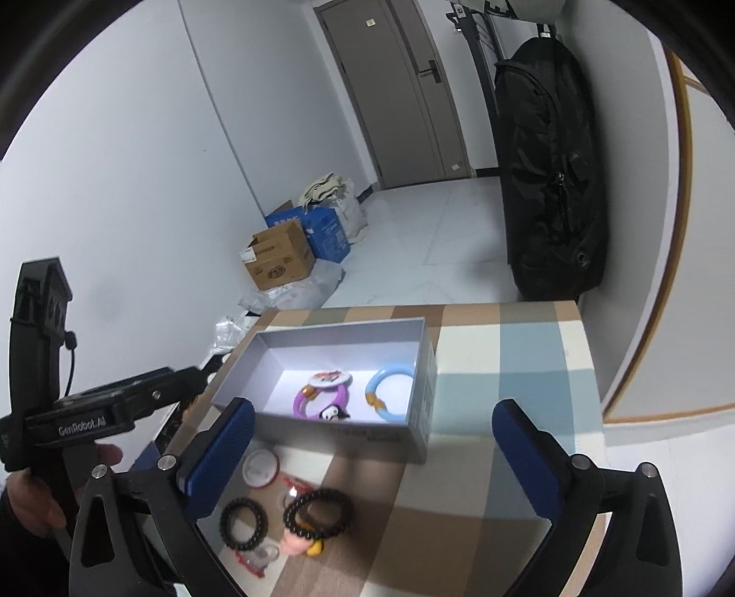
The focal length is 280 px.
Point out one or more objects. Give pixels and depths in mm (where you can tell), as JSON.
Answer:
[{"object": "blue ring", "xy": [388, 394]}, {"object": "checked table", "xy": [528, 367], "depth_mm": 223}, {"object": "white round badge", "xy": [261, 465], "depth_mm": 223}, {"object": "grey box", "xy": [425, 390]}, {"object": "purple ring", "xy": [321, 400]}]

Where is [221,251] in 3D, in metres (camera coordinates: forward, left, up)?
(1.098, 0.685, 0.298)

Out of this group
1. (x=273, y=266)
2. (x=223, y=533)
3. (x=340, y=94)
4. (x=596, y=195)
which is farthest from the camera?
(x=340, y=94)

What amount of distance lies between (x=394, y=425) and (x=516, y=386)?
0.400 feet

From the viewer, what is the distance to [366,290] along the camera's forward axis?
121.5cm

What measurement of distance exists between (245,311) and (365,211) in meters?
1.283

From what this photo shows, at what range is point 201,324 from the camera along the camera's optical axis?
3.356 feet

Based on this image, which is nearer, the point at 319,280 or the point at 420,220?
the point at 319,280

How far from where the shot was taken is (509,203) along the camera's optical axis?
400mm

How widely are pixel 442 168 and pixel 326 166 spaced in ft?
3.316

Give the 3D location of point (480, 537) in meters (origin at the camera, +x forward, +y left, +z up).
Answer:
(0.133, -0.068, -0.141)

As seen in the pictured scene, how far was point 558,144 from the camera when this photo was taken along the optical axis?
249 mm

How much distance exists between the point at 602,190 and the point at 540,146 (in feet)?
0.400

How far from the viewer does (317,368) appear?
0.983 feet

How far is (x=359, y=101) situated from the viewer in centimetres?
192.1

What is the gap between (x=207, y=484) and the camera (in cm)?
6.2

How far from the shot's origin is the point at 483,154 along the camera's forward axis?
1.939 meters

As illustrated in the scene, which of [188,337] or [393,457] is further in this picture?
[188,337]
